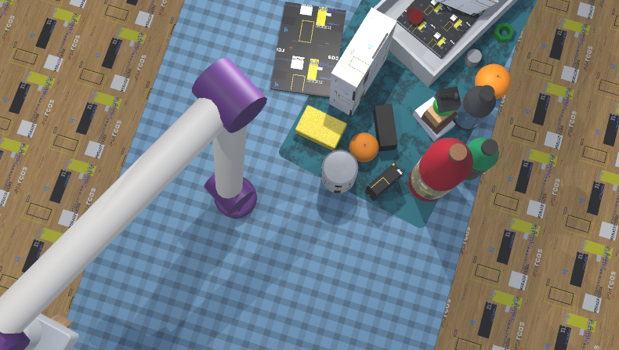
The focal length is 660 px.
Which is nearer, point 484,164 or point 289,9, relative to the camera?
point 484,164

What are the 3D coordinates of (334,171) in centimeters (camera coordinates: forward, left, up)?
(132.6, -5.0, 0.6)

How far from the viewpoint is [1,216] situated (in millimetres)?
2287

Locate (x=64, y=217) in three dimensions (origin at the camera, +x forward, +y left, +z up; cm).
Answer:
(228.3, 84.7, -14.6)

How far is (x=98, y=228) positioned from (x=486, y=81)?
897 millimetres

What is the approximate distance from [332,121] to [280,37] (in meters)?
0.234

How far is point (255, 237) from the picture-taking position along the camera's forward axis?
1415 millimetres

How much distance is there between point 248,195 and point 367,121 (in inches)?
13.13

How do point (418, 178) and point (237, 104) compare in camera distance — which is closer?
point (237, 104)

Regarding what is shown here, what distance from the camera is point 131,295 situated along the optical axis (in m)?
1.397

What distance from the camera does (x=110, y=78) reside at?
2370mm

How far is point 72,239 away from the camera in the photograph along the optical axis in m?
0.846

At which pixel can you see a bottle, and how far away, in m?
[475,107], 1.314 m

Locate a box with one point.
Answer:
(361, 61)

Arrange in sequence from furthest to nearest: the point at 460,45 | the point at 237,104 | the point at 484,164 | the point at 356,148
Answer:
the point at 460,45 → the point at 356,148 → the point at 484,164 → the point at 237,104

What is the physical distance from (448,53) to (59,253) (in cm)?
97.2

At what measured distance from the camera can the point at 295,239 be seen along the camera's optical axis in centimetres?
141.4

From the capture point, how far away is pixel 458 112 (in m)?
1.394

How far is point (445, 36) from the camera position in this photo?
1472 mm

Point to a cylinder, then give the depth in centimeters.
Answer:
[472, 58], 145.0 centimeters
